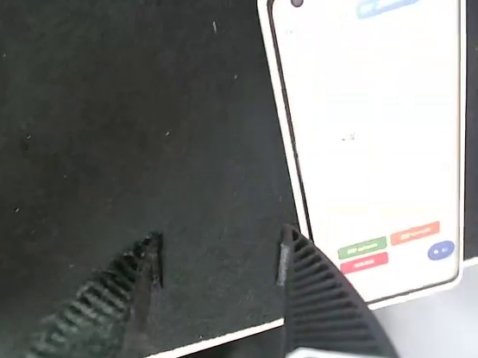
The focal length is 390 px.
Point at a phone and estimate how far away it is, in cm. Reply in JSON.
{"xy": [366, 121], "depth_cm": 16.6}
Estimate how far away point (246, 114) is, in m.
0.164
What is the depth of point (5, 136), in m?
0.163
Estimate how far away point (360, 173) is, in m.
0.177
